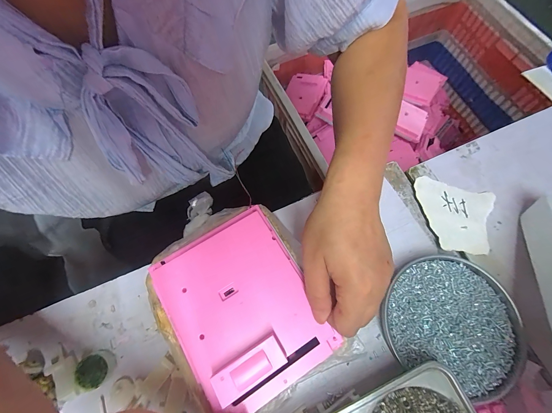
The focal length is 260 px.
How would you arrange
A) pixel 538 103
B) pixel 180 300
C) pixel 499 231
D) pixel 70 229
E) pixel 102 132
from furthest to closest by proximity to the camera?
pixel 538 103 > pixel 70 229 > pixel 499 231 > pixel 180 300 > pixel 102 132

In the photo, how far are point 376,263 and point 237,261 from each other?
128mm

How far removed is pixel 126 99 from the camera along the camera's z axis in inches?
8.34

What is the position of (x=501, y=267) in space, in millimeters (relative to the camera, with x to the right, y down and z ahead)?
(258, 70, 296)

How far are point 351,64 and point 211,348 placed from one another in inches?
12.46

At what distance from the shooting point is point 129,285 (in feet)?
0.997

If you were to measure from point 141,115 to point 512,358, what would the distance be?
0.422m

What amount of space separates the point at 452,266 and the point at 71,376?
42.3cm

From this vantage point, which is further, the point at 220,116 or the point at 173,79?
the point at 220,116

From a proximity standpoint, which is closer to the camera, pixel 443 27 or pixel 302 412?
pixel 302 412

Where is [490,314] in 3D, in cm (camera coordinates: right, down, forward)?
(22.9, 11.5, 27.6)

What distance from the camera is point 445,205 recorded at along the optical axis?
326mm

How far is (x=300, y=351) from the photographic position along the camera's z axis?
231 mm

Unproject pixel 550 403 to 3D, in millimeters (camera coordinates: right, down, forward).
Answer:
(272, 196, 256)

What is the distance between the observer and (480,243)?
1.010 ft

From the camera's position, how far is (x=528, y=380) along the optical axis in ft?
0.865

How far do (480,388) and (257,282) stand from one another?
24.0cm

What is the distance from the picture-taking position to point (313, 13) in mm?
232

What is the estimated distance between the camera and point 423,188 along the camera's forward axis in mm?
336

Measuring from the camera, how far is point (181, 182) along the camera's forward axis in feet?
0.983

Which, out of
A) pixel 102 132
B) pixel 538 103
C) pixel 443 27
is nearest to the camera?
pixel 102 132

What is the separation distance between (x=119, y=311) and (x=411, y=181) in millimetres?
392

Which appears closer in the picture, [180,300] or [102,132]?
[102,132]
